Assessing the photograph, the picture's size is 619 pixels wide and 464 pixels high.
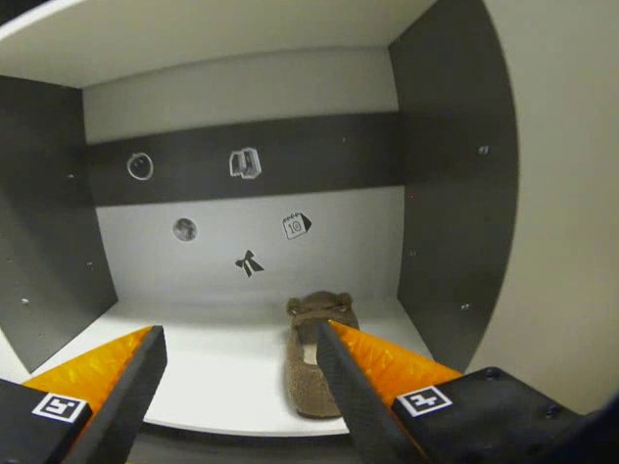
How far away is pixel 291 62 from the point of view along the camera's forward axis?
0.398 meters

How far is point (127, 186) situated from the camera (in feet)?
1.446

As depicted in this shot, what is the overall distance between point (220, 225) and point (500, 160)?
0.394 metres

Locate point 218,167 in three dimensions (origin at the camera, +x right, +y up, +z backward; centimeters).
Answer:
(-13.3, 10.8, -44.2)

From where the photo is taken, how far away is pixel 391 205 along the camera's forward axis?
47.1 centimetres

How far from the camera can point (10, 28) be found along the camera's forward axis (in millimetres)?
122

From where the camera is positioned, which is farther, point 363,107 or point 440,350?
point 363,107

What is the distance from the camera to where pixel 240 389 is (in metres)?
0.316

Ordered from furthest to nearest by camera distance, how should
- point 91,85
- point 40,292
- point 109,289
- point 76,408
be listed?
point 109,289
point 91,85
point 40,292
point 76,408

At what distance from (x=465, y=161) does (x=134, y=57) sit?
16.35 inches

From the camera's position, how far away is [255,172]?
0.448 metres

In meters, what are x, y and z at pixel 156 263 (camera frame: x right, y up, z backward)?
(-0.256, -0.068, -0.486)

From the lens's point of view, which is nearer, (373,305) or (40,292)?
(40,292)

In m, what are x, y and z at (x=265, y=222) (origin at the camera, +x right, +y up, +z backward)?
(-0.066, 0.016, -0.473)

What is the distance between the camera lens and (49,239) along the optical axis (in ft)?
1.066

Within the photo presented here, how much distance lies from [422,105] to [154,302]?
21.65 inches

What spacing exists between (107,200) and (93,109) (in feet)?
0.601

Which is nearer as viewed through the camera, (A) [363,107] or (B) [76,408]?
(B) [76,408]

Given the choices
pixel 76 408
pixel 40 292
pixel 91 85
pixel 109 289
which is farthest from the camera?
pixel 109 289

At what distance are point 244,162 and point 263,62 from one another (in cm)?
17.7

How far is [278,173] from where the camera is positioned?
45.0 centimetres

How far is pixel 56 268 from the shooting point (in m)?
0.336

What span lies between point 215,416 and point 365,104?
1.602ft
